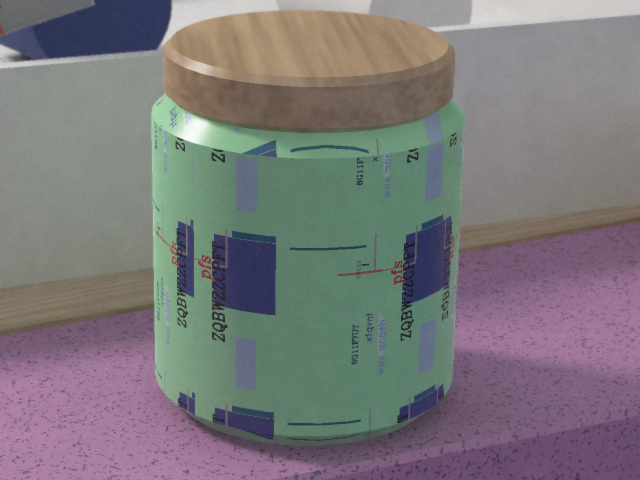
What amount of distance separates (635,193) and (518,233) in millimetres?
61

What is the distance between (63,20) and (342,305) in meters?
0.332

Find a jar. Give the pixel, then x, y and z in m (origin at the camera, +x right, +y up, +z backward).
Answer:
[306, 224], at (-0.004, 0.004, -0.450)

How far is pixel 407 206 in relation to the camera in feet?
1.501

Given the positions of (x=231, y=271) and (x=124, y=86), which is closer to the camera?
(x=231, y=271)

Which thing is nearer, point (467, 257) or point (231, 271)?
point (231, 271)

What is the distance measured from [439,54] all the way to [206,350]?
0.335ft

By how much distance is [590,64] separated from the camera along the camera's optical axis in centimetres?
64.2

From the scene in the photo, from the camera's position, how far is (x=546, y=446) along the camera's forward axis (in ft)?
1.622

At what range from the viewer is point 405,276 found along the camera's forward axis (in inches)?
18.30

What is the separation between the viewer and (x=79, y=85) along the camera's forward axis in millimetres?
566

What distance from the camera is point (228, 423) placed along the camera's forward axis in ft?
1.560

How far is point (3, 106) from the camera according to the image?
0.558 metres

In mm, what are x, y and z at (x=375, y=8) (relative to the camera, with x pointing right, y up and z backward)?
(25, 105, -783)

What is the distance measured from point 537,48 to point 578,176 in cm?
5.6

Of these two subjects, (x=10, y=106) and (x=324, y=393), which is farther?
(x=10, y=106)

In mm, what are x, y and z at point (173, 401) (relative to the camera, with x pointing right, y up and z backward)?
(-41, -46, -490)

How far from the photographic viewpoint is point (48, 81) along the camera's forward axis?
0.561 m
